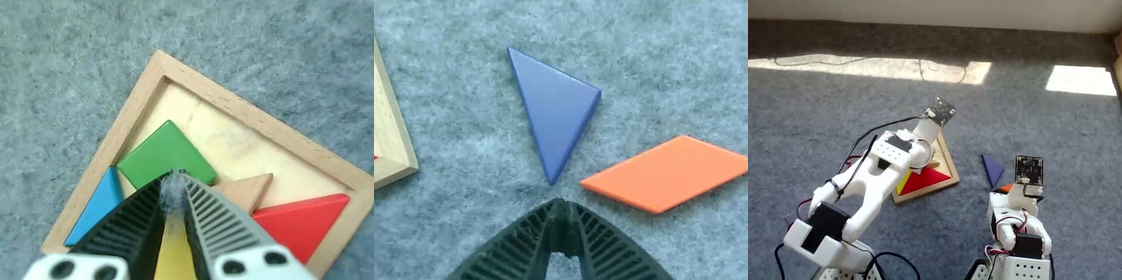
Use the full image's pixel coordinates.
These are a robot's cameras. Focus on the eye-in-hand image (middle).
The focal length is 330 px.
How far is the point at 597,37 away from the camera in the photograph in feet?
0.518

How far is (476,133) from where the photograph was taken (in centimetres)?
15.3

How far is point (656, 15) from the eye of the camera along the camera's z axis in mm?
157

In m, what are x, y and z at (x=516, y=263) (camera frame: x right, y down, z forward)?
(-0.012, 0.034, 0.093)

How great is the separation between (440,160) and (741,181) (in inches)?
5.16

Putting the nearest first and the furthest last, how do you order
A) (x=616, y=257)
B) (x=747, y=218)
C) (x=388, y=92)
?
(x=616, y=257), (x=747, y=218), (x=388, y=92)

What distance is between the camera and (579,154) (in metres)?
0.146

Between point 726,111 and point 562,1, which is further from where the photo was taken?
point 562,1

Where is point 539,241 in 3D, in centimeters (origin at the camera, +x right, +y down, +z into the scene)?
(-0.7, 3.1, 10.2)

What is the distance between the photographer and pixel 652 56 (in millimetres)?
153

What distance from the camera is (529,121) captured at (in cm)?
14.4

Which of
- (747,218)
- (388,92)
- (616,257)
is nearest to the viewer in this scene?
(616,257)

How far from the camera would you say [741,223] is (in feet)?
0.435

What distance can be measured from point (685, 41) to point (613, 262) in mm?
110

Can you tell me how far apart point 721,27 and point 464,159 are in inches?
5.23

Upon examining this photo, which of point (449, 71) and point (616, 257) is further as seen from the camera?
point (449, 71)

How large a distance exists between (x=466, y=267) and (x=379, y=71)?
0.371 ft

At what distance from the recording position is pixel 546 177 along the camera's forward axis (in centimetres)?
14.5

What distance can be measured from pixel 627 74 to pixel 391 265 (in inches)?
5.11

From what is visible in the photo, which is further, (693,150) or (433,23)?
(433,23)

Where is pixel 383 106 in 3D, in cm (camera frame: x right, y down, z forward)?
(-7.9, -1.5, 15.6)

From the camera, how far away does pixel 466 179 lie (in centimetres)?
14.9

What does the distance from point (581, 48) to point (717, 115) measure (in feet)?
0.227
